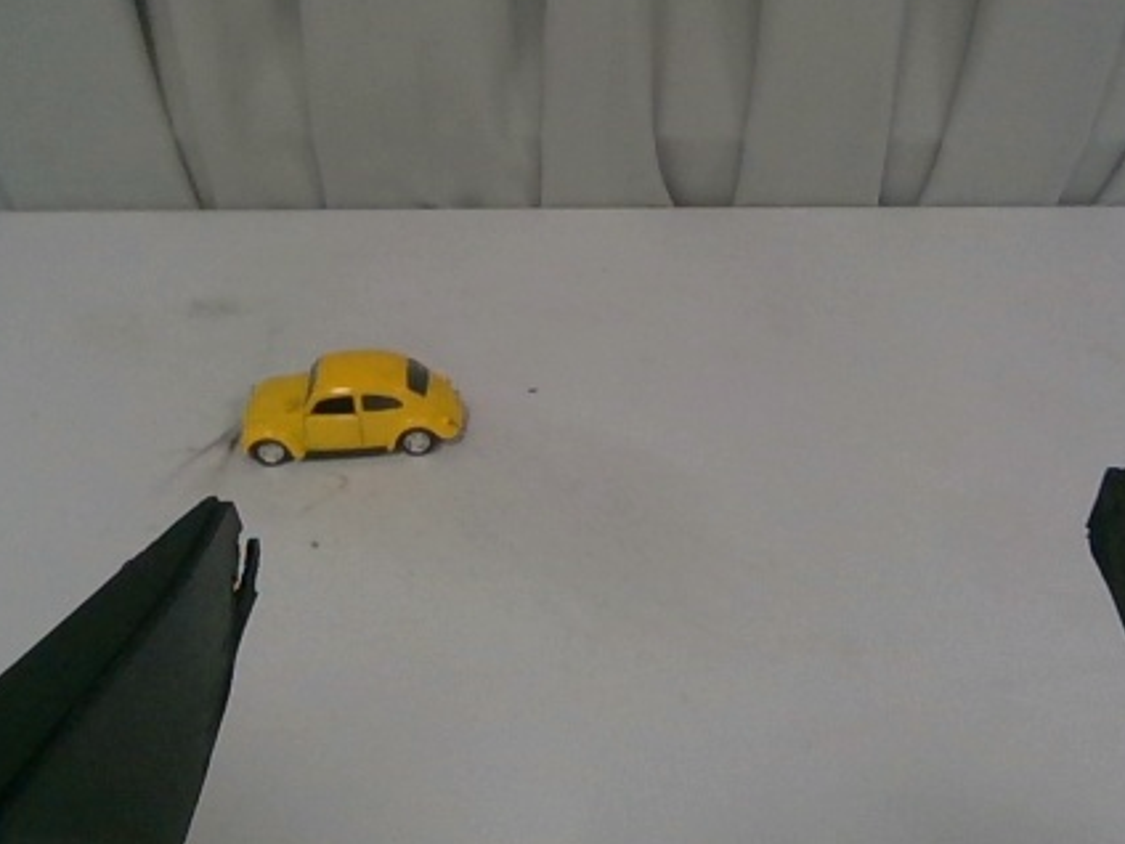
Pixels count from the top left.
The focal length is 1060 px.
Question: Is the toy neither left of the centre nor in the exact middle of the photo?
Answer: no

Question: Would the horizontal pixel coordinate of the centre be smaller than that of the toy?
Answer: no

